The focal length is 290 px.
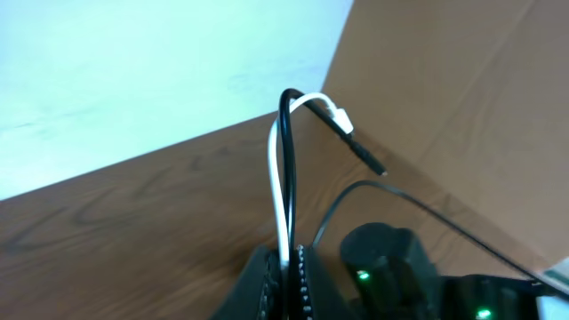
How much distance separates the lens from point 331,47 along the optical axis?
36.53 inches

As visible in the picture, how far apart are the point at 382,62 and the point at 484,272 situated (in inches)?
23.82

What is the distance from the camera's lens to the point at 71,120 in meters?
0.499

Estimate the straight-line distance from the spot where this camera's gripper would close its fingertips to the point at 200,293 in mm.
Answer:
439

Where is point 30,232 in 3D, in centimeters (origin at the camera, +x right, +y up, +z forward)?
(-42.2, -11.9, 47.1)

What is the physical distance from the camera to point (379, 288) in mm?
245

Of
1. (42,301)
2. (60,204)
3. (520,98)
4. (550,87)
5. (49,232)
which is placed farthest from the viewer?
(520,98)

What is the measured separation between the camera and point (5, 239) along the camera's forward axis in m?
0.454

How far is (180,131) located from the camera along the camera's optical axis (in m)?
0.692

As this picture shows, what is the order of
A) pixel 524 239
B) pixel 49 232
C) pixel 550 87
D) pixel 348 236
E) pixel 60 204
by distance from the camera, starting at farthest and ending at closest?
pixel 524 239, pixel 550 87, pixel 60 204, pixel 49 232, pixel 348 236

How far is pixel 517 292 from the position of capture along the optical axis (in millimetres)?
237

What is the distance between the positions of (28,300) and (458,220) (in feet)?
2.941

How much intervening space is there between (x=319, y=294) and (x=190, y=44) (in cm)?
60.9

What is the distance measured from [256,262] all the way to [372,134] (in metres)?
0.922

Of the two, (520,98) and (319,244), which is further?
(520,98)

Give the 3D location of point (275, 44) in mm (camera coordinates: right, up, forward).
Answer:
(-31, 299, 740)

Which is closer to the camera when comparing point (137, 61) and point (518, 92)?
point (137, 61)

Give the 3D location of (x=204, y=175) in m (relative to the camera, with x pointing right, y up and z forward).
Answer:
(-0.189, -0.034, 0.657)

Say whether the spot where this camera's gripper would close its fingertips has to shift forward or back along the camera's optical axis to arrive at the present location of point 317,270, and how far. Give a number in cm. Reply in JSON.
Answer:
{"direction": "back", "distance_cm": 2.0}

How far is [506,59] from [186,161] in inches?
30.47

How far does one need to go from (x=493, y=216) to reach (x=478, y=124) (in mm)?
256

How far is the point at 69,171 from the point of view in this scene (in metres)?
0.553

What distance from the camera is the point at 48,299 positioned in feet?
1.350

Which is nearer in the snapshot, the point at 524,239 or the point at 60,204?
the point at 60,204

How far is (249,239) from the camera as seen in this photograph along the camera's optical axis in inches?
22.28

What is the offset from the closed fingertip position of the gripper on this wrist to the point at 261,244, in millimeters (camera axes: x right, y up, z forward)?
(-48, -131, 469)

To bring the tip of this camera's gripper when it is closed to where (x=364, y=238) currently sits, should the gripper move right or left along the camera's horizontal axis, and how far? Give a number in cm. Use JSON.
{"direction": "right", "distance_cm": 7.5}
